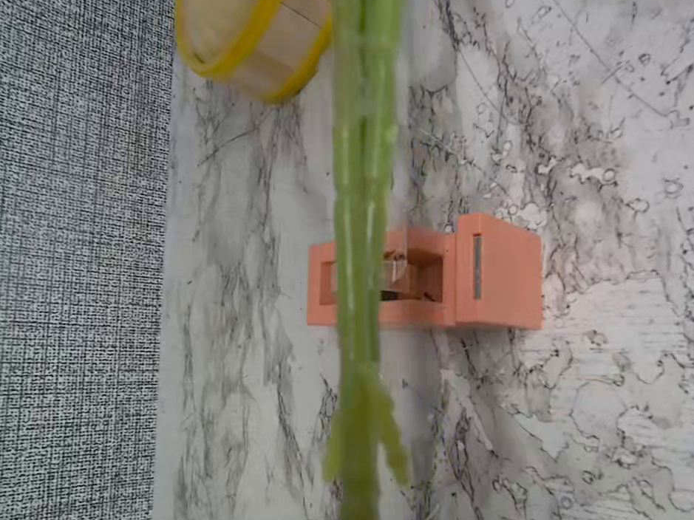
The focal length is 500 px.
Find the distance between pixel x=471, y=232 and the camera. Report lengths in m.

approximately 0.205 meters

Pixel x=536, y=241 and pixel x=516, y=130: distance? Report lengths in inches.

approximately 2.3 inches

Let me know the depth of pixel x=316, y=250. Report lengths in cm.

approximately 26.9 centimeters

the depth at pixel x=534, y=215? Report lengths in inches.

approximately 9.5 inches

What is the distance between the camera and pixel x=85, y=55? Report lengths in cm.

approximately 55.6 centimeters

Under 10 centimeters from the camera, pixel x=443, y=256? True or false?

false

